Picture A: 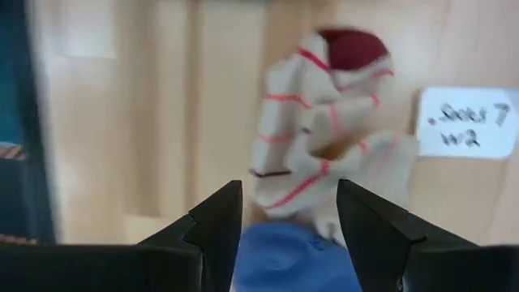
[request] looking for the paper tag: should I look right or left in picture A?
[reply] right
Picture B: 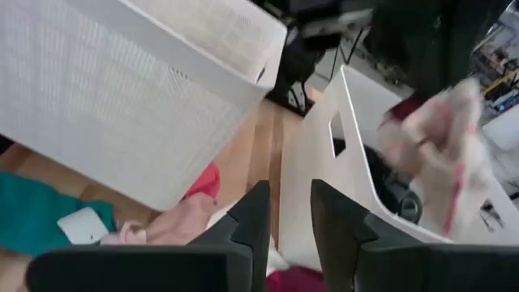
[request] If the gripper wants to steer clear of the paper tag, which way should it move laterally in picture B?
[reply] right
